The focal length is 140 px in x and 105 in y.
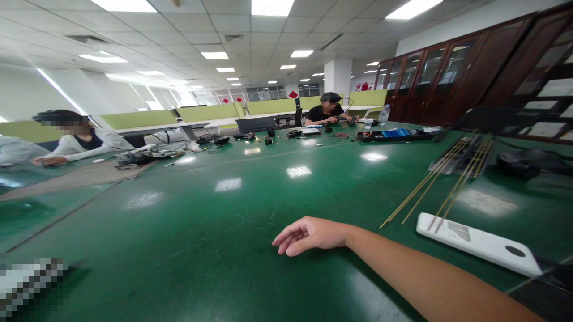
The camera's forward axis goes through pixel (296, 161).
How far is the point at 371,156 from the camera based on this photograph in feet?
2.363

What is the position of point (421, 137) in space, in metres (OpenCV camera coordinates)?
(0.795, -0.201, 0.887)

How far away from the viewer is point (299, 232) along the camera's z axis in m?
0.303

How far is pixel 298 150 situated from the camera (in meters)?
0.884

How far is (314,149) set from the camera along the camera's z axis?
2.892 feet

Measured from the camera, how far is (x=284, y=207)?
42.3cm

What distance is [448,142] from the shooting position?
2.662ft

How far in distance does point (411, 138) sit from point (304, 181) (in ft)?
2.766

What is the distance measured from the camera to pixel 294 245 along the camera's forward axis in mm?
243

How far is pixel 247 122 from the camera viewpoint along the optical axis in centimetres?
165.6

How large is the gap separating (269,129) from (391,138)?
95.8 centimetres

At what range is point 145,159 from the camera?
913 millimetres

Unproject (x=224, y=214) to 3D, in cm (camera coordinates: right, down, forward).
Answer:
(-21.7, 20.9, 41.1)

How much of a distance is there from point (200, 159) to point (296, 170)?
686 millimetres

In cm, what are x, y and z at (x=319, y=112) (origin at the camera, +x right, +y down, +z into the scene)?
(26.6, -79.1, 167.3)

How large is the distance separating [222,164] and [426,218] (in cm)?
87.0
